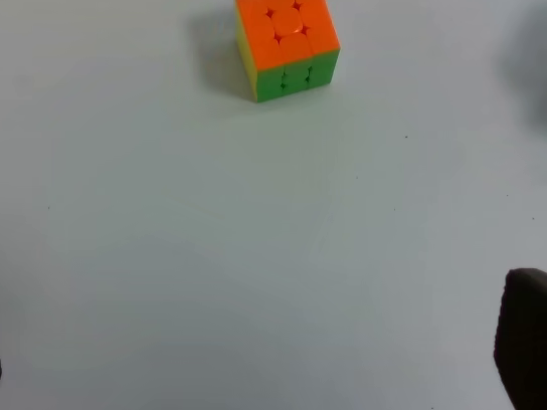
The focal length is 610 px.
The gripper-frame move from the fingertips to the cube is 0.036 m to the right, 0.003 m up and 0.284 m forward.
